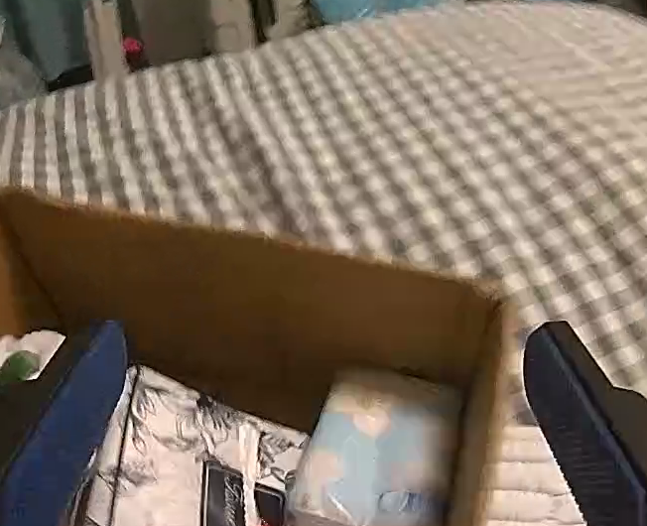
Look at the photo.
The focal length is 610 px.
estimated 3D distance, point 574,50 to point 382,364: 14 inches.
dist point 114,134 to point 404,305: 12 inches.
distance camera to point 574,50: 18 inches.
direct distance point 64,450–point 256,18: 65 inches.
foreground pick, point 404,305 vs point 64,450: Point 64,450.
